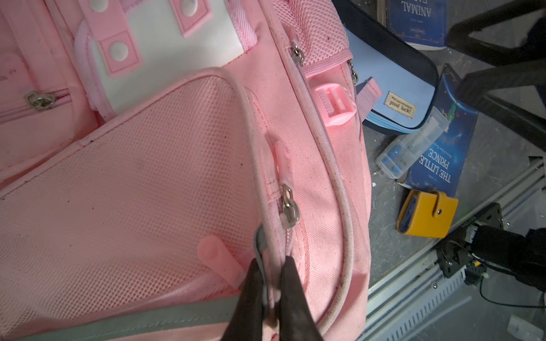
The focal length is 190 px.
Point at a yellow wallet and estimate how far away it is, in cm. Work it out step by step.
Location: (427, 212)
Endpoints: (424, 236), (429, 193)
Size in pixels = √((429 - 424)² + (236 - 193)²) = 43 px
Actual size ≈ 7.4 cm
Depth = focal length × actual size / size in pixels = 190 × 7.4 / 43 = 32.7 cm
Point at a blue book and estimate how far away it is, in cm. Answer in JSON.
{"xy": [416, 18], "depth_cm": 30.9}
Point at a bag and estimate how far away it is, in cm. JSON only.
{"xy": [234, 140], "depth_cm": 9.2}
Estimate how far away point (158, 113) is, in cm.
10.3
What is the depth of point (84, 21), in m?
0.128
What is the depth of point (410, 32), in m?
0.305
